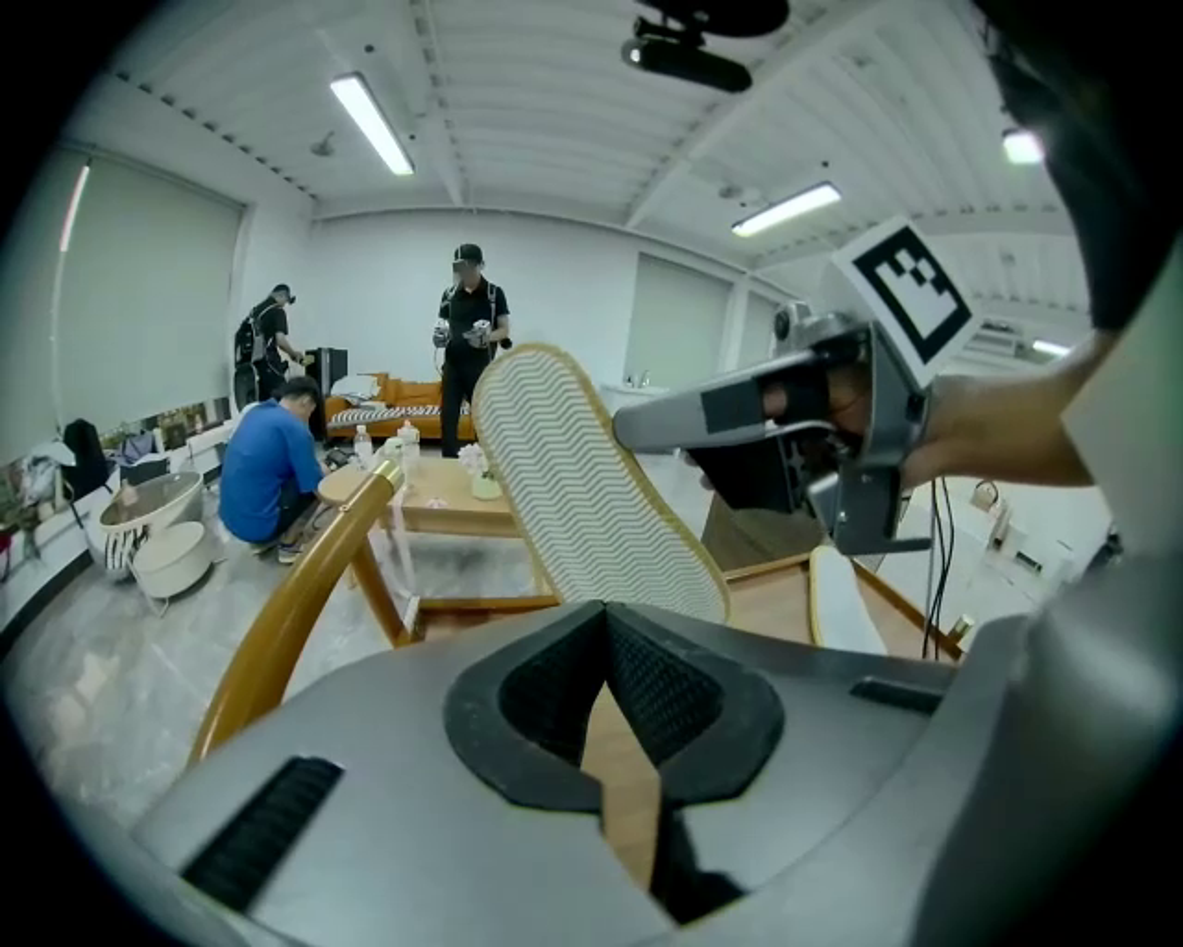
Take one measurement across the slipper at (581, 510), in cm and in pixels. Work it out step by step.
True span ~ 7.4 cm
Opposite edges: (529, 546), (640, 470)
Apparent span = sqrt((640 - 529)**2 + (546 - 470)**2) = 135 px
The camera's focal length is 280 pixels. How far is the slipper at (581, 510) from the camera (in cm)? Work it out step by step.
Depth = focal length * true span / apparent span = 280 * 7.4 / 135 = 15.3 cm
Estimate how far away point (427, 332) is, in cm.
263.2
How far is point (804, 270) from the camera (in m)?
2.792
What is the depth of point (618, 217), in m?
2.498
